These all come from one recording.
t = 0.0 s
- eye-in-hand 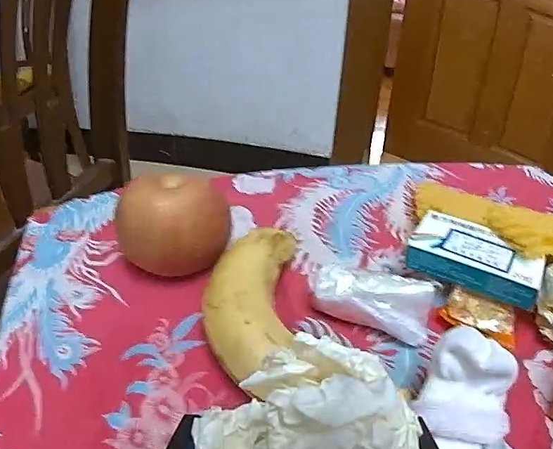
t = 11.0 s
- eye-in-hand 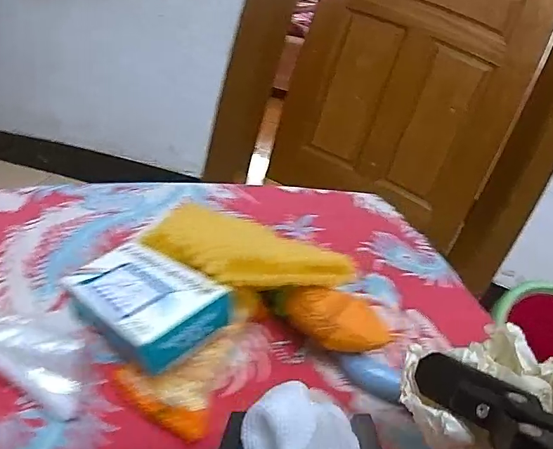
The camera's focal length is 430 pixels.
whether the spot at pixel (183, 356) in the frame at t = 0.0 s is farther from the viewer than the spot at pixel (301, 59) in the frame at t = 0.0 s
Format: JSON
{"estimate": false}
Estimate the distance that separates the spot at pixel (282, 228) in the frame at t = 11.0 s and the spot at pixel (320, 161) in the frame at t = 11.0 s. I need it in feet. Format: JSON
{"estimate_ft": 4.3}
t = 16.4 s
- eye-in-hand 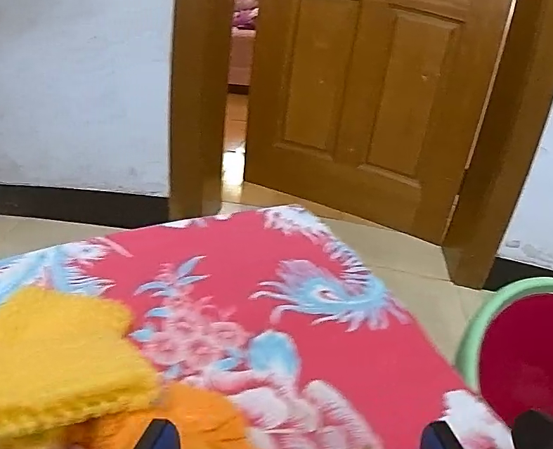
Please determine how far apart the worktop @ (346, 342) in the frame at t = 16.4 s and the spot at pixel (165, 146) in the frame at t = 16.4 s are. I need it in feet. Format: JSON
{"estimate_ft": 3.5}
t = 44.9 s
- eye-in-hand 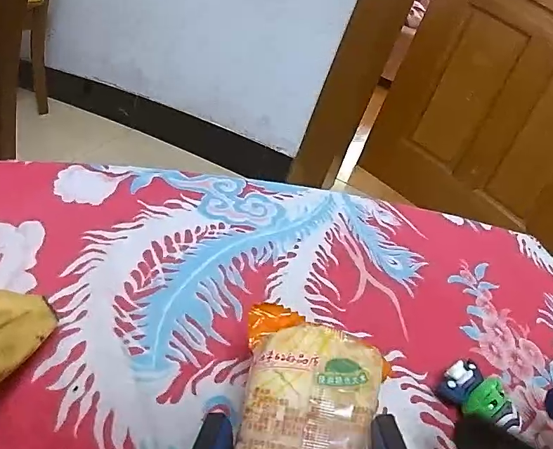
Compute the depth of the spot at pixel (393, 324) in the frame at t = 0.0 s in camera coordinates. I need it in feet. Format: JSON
{"estimate_ft": 0.8}
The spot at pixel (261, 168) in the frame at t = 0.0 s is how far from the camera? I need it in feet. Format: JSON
{"estimate_ft": 5.0}
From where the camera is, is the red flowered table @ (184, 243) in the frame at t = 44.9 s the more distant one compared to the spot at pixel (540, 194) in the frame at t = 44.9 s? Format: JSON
{"estimate": false}
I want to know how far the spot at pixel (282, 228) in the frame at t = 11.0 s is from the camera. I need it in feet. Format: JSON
{"estimate_ft": 1.2}
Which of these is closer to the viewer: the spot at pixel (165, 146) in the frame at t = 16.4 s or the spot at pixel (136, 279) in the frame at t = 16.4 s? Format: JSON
{"estimate": "spot at pixel (136, 279) in the frame at t = 16.4 s"}
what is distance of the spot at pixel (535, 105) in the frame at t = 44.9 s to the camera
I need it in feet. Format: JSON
{"estimate_ft": 3.8}
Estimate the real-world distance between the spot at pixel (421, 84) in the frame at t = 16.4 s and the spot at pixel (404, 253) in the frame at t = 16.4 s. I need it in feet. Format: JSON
{"estimate_ft": 1.8}
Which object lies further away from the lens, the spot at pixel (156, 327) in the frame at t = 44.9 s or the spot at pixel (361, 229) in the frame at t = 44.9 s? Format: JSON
{"estimate": "spot at pixel (361, 229) in the frame at t = 44.9 s"}
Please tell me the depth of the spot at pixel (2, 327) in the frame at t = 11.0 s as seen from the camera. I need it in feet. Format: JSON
{"estimate_ft": 0.5}
